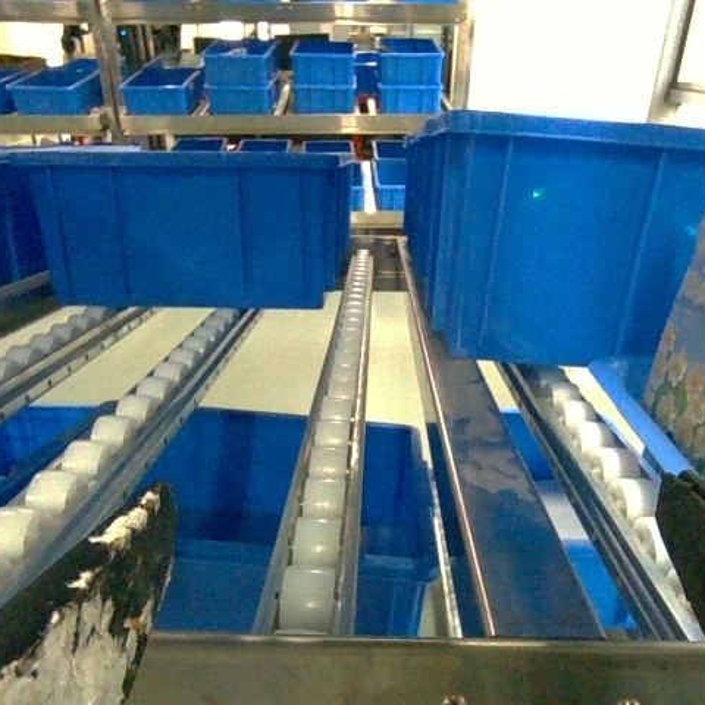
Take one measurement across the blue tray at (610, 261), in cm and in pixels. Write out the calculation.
True size ≈ 16.1 cm
Opposite edges: (604, 356), (621, 123)
Apparent size = sqrt((621 - 604)^2 + (356 - 123)^2) = 234 px
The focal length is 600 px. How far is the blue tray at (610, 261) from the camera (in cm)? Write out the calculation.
Distance = focal length * true size / apparent size = 600 * 16.1 / 234 = 41.3 cm
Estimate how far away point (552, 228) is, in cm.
40.2
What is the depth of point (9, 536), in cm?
27.9
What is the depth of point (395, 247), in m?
1.03
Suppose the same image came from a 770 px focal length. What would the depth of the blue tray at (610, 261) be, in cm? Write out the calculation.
Distance = focal length * true size / apparent size = 770 * 16.1 / 234 = 53.0 cm
